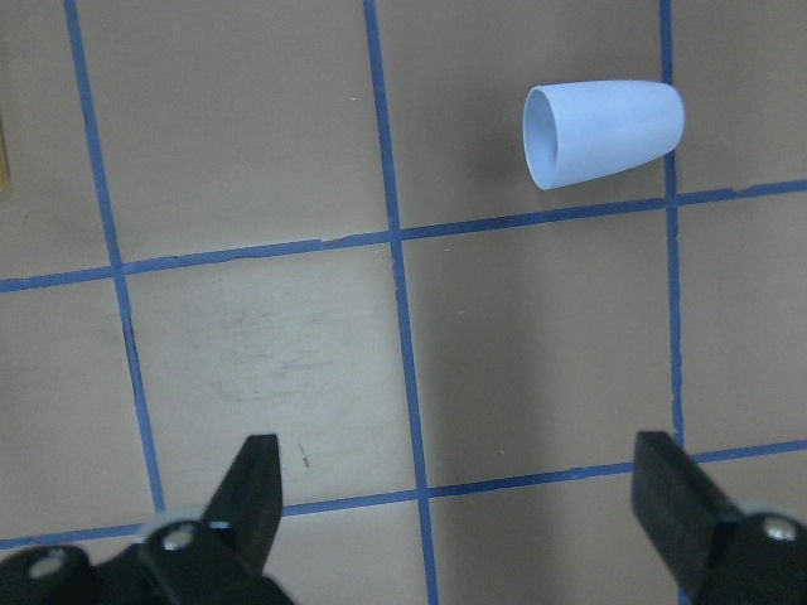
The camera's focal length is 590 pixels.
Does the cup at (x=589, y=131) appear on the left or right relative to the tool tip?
right
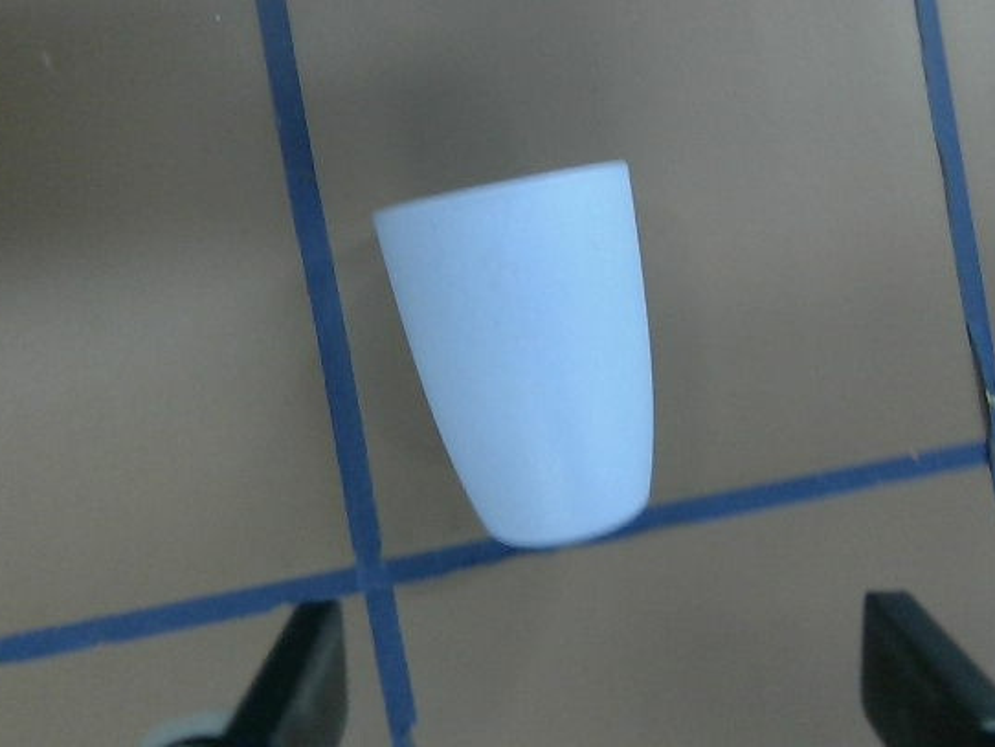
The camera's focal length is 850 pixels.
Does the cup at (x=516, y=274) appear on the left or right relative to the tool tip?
left
